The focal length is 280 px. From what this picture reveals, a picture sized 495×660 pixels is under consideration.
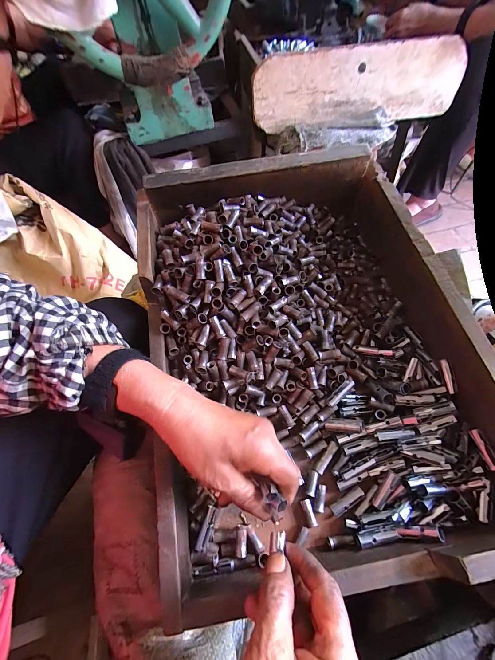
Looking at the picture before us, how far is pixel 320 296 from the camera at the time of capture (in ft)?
1.168

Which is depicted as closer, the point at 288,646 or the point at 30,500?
the point at 288,646

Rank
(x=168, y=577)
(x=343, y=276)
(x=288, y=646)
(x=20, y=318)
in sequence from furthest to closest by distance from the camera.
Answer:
(x=343, y=276), (x=20, y=318), (x=168, y=577), (x=288, y=646)

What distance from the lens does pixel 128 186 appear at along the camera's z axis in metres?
0.726

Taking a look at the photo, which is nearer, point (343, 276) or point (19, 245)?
point (343, 276)

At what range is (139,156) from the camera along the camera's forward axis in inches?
27.85

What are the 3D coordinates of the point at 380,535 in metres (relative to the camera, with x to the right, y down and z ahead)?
(0.123, 0.190, 0.262)

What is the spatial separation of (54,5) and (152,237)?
41.9 cm

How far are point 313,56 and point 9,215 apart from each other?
0.718 metres

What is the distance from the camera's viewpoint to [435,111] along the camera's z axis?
724 mm

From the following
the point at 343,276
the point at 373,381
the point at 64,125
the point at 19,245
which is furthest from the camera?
the point at 64,125

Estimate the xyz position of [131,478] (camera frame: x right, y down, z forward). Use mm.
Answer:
(-128, 165, 315)

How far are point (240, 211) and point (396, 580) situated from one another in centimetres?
39.9

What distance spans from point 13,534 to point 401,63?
42.47 inches

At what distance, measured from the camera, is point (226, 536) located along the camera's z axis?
0.280 m

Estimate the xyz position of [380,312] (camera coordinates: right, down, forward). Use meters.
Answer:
(0.175, -0.024, 0.374)

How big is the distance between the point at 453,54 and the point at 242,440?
946 mm

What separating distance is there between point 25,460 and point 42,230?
1.597 feet

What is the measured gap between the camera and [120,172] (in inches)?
27.63

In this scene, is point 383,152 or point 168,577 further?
point 383,152

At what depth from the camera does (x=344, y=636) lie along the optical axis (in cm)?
16.7

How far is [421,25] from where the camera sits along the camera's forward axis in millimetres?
763

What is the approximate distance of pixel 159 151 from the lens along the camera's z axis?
72.0cm
